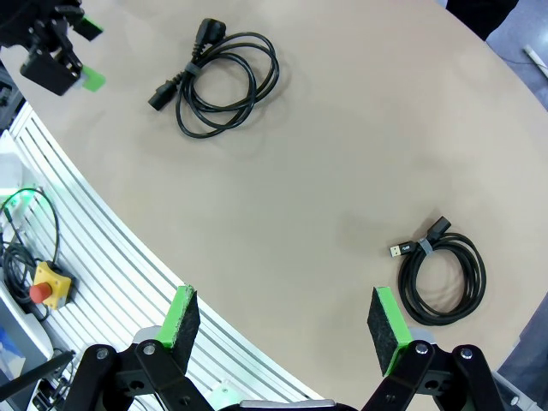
Is the camera more than 20cm away from the coil at (440, 274)? -> Yes.
is the red emergency button at (44, 288) closer than 90cm to the camera -> Yes.
How distant is the surface at (199, 268) from the red emergency button at (44, 288), in centimeters? -> The estimated distance from the surface at (199, 268) to the red emergency button at (44, 288) is 37.7cm.
Who is nearer to the camera, the surface at (199, 268) or the surface at (91, 200)? -> Comparing the surface at (199, 268) with the surface at (91, 200), the nearer to the camera is the surface at (199, 268).
